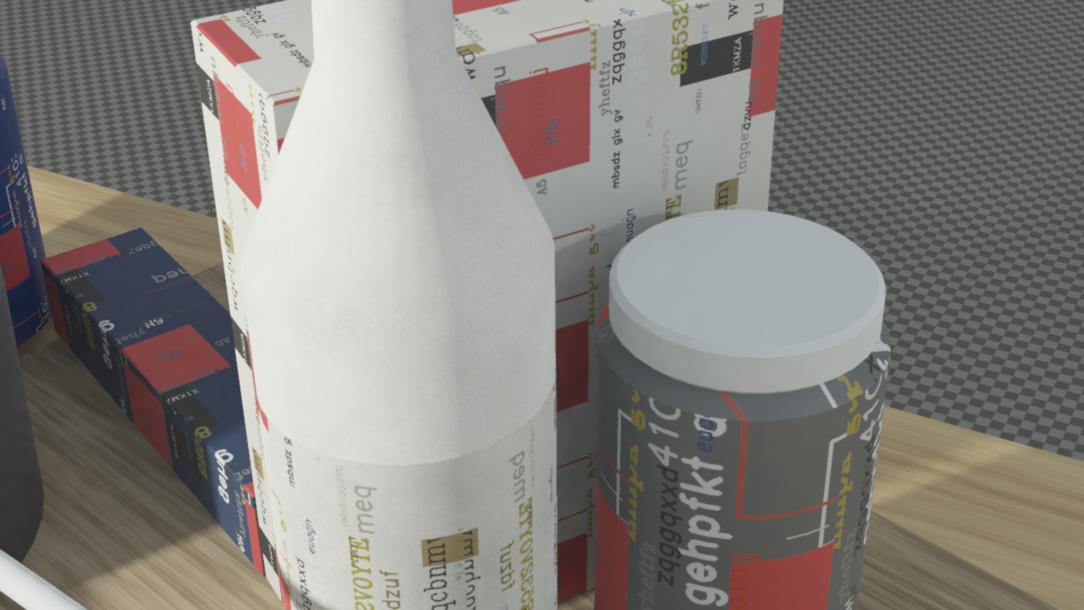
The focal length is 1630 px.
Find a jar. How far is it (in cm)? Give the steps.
Location: (738, 416)
Edges: (596, 408), (882, 411)
Size in the image = √((882 - 596)² + (411 - 408)²) = 286 px
True size ≈ 8.0 cm
Depth = focal length · true size / size in the image = 1630 · 8.0 / 286 = 45.6 cm
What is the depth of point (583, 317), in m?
0.500
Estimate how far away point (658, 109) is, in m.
0.475
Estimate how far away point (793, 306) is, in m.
0.438
